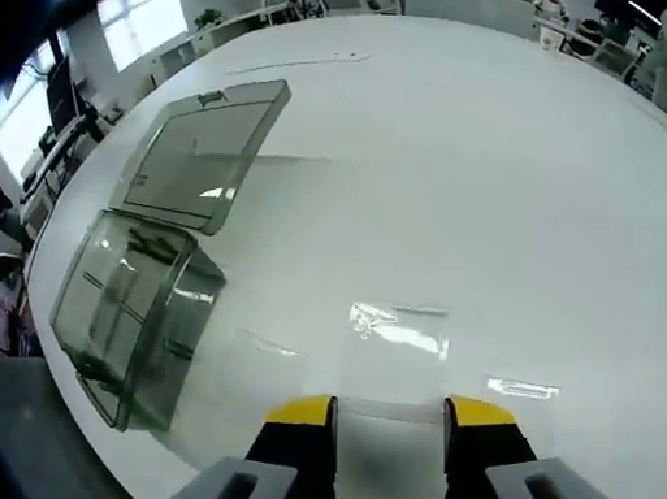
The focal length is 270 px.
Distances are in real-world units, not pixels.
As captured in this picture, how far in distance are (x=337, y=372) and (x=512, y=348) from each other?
0.094 m

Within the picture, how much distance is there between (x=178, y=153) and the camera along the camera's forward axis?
0.191 meters

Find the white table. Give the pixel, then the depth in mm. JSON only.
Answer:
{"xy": [531, 168], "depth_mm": 184}

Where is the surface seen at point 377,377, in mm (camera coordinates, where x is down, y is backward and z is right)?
(63, -123, 20)

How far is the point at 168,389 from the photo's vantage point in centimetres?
12.4

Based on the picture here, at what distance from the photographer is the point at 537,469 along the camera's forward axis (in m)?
0.034

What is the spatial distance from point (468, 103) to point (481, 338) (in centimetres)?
26.4

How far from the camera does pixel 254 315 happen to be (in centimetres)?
15.5

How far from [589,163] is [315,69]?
399 millimetres

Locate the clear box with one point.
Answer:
[128,316]

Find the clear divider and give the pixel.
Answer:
[401,332]

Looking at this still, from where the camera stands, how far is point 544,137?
20.9 cm

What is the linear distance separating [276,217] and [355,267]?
0.072 meters

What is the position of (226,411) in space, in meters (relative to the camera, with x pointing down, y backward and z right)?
(0.087, -0.125, -0.064)

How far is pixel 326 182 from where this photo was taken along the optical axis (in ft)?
0.669

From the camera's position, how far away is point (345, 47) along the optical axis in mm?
436

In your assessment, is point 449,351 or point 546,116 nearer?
point 449,351

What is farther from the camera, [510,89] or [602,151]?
[510,89]

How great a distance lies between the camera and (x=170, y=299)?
0.403 ft

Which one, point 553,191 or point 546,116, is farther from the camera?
point 546,116
